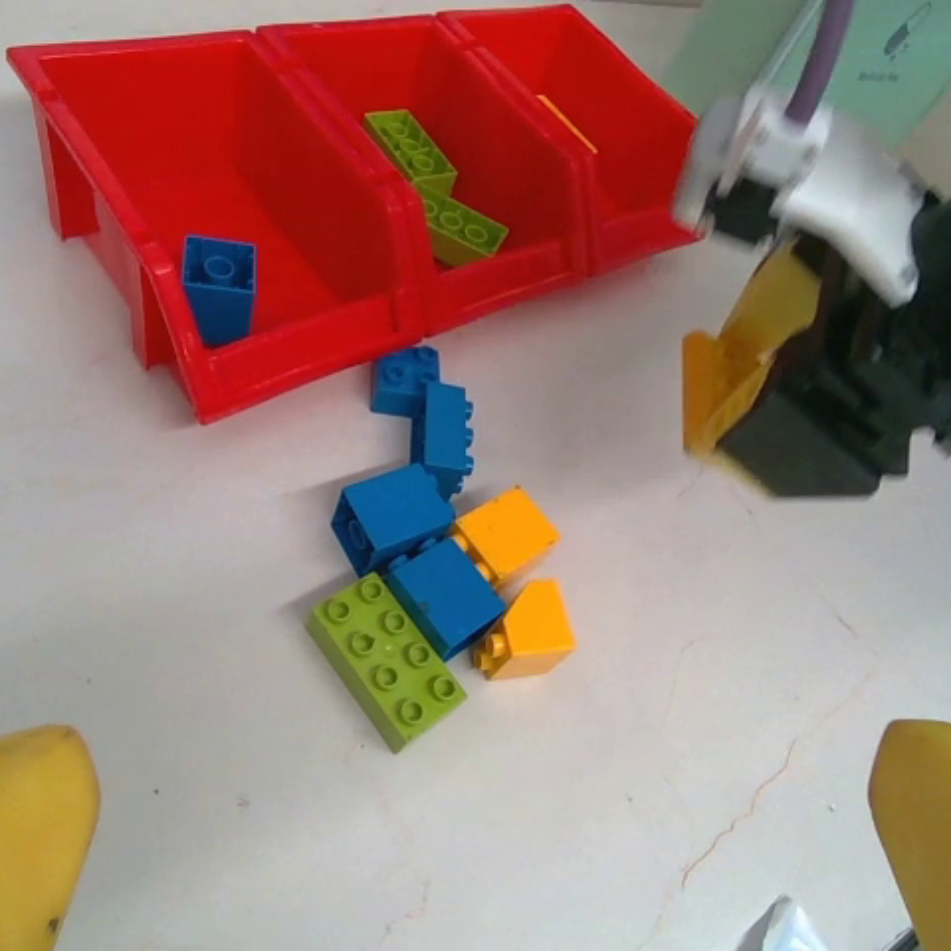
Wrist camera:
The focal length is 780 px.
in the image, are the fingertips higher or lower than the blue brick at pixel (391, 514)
lower
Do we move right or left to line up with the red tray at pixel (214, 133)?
left
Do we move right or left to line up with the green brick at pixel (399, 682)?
left
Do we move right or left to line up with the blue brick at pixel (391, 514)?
left
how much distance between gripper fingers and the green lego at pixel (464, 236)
0.387 meters
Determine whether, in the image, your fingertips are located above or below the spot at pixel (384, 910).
above
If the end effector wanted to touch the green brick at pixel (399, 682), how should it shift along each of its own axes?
left by 0.029 meters; down by 0.127 meters; forward by 0.162 meters
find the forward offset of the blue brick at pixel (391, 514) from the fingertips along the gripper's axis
0.214 meters
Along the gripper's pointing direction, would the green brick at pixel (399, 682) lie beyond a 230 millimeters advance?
no
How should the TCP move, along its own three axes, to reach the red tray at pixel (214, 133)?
left by 0.142 meters; up by 0.057 meters; forward by 0.389 meters
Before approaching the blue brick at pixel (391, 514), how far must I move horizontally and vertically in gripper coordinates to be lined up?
left by 0.035 meters; down by 0.082 meters
